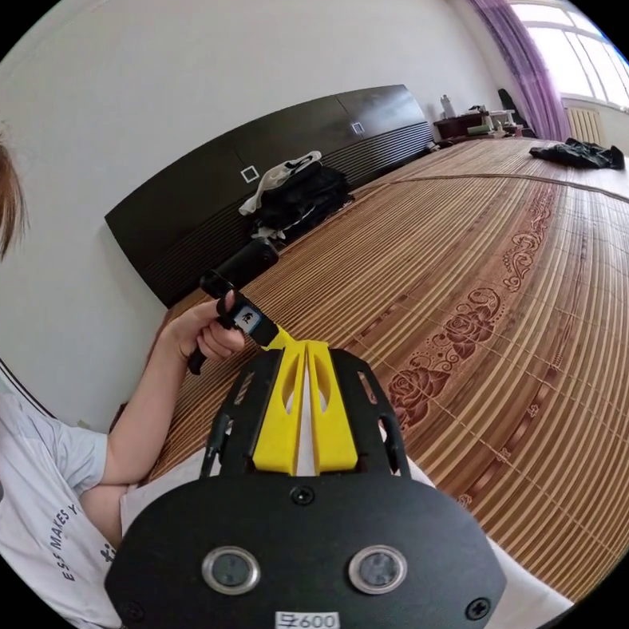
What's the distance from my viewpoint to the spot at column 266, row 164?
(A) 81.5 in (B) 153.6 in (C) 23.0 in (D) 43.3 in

(D) 43.3 in

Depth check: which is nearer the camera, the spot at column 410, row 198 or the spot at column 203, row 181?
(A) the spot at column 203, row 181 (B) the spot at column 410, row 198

(B) the spot at column 410, row 198

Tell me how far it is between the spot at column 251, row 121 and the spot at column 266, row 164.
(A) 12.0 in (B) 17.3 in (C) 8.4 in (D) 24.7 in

(A) 12.0 in

